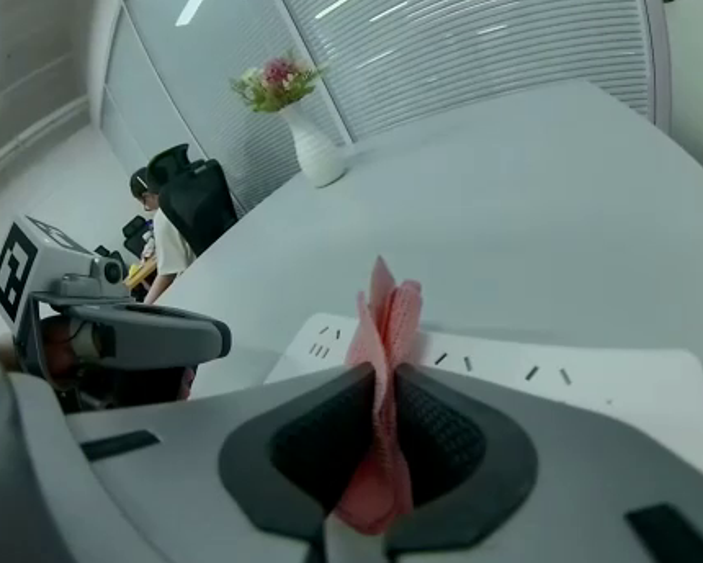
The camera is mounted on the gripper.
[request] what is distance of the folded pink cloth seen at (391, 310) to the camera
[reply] 10.8 centimeters
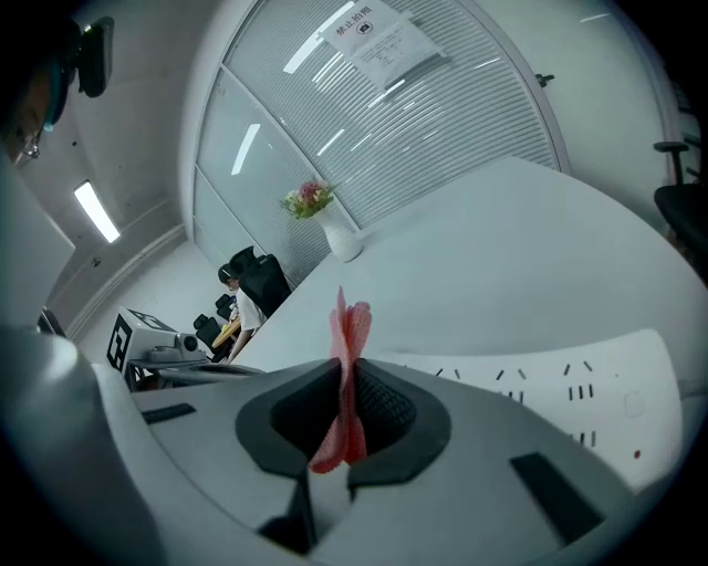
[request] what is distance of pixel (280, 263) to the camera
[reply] 172.8 centimeters
